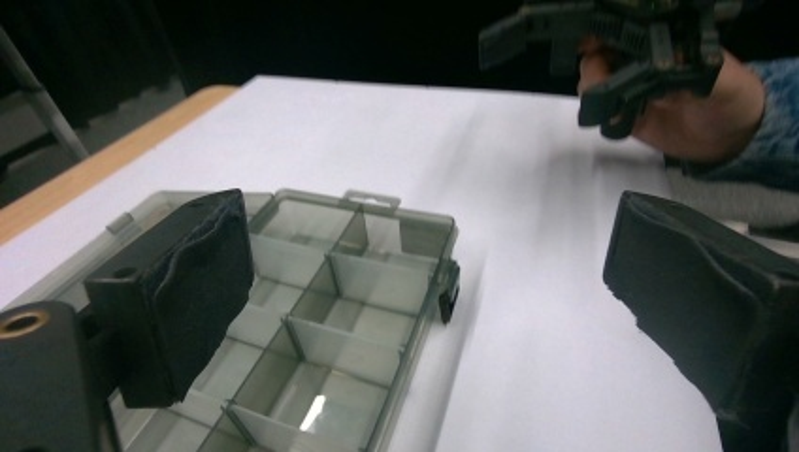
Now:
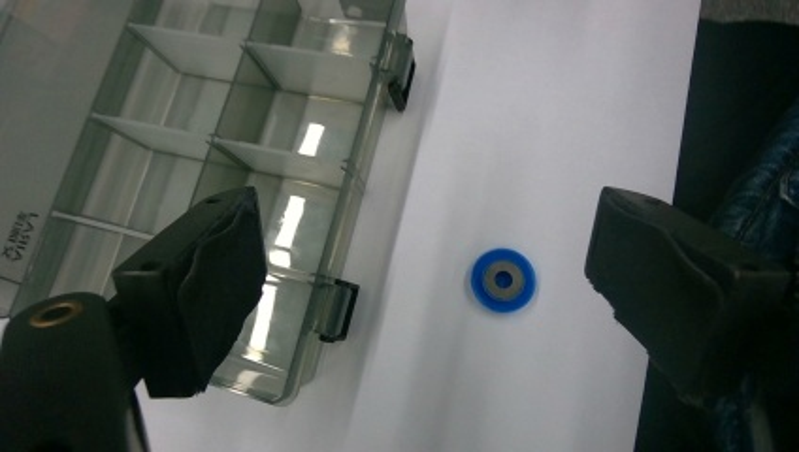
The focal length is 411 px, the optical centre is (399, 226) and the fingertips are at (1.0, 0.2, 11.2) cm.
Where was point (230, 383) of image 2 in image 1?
out of view
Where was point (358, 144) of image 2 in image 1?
[414, 335]
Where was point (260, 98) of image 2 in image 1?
[324, 302]
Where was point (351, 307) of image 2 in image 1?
out of view
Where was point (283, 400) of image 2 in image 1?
out of view
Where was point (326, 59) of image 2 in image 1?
[391, 270]
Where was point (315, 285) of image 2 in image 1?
out of view
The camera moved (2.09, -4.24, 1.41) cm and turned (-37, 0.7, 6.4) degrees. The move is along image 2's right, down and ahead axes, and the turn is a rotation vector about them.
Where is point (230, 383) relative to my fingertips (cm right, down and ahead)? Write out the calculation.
Same point in image 1: out of view, so can't triangulate
Depth ≈ 16.4 cm
Right of the camera = (x - centre x) · depth / focal length = (230 - 399) · 16.4 / 411 = -6.7 cm
Down from the camera = (y - centre y) · depth / focal length = (383 - 226) · 16.4 / 411 = 6.3 cm
From the fingertips = (right, down, depth) - fingertips = (-6.7, 6.3, 16.4) - (1.0, 0.2, 11.2) = (-7.7, 6.1, 5.2) cm
Between the fingers? no
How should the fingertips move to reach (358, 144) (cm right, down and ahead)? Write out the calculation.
Same point in image 1: (414, 335)
Lens distortion: small
Without the rotation = (414, 335) rotated by (37, -0.7, -6.4) degrees = (406, 57)
Shift in y = 57 - 144 = -87 px
Pixels from centre = 57 - 226 = -169 px
Depth = (focal length · move down - pixels from centre · move ahead) / shift = (411 · (-4.24) - (-169) · 1.41) / (-87) = (-1742.64 - (-238.29)) / (-87) = -1504.35 / (-87) = 17.3 cm
Right of the camera = (x - centre x) · depth / focal length = (358 - 399) · 17.3 / 411 = -1.7 cm
Down from the camera = (y - centre y) · depth / focal length = (144 - 226) · 17.3 / 411 = -3.5 cm
From the fingertips = (right, down, depth) - fingertips = (-1.7, -3.5, 17.3) - (1.0, 0.2, 11.2) = (-2.7, -3.7, 6.1) cm
Between the fingers? no
